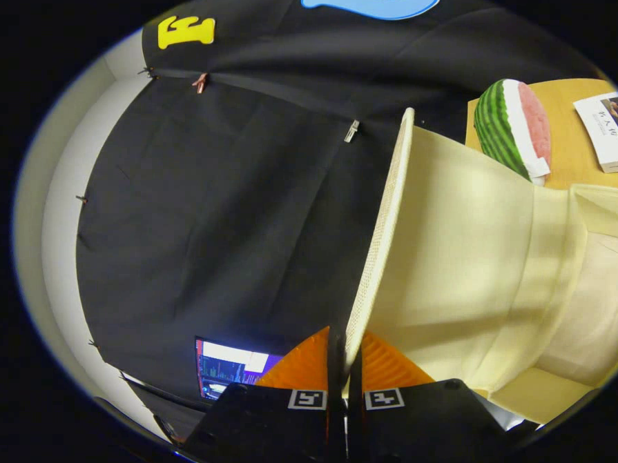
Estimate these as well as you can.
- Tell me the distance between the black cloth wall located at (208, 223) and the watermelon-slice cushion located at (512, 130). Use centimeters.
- roughly 93.1 cm
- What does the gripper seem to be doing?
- It seems to be gripping the edge of a cream-coloured fabric item.
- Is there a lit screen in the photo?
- Yes, a lit screen can be seen near the bottom of the photo.
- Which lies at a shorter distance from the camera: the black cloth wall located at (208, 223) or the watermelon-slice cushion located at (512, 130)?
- It's the watermelon-slice cushion.
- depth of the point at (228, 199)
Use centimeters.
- The depth is 80.0 cm.
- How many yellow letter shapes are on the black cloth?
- There is one yellow letter shape on the black cloth.
